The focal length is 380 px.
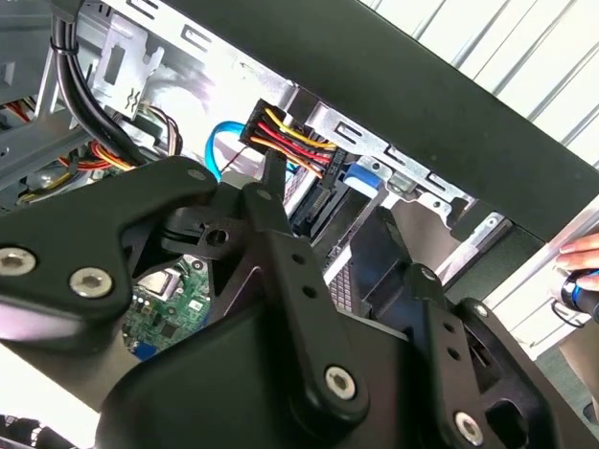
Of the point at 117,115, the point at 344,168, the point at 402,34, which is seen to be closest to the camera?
the point at 402,34

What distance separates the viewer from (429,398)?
76mm

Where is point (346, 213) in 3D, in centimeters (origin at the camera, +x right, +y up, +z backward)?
(2.4, 0.6, -19.3)

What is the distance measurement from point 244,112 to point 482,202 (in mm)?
220

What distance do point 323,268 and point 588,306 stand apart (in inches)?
11.78

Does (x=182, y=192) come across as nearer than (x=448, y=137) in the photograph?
Yes

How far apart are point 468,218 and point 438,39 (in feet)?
0.591

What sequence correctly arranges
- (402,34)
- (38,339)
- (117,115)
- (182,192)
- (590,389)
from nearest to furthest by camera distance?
(38,339), (182,192), (402,34), (117,115), (590,389)

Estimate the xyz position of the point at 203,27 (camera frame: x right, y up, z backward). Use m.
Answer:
(-0.036, 0.073, -0.139)

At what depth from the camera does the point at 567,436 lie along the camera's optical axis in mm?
85

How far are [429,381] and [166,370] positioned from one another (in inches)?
2.09

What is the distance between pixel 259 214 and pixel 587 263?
1.184 ft

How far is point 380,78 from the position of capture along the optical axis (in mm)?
142

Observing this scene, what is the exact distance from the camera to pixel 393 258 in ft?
0.420

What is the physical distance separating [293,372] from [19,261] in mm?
50

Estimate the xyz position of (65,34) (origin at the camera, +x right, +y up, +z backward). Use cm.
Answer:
(-10.8, 8.8, -17.2)

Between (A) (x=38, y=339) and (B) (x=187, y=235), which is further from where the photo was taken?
(B) (x=187, y=235)

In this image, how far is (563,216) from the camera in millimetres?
163

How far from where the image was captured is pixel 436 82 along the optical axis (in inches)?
5.55

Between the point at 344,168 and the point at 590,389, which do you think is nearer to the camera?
the point at 344,168

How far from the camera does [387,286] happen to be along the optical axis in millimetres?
124

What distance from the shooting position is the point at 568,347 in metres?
0.602

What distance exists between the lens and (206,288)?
401 millimetres
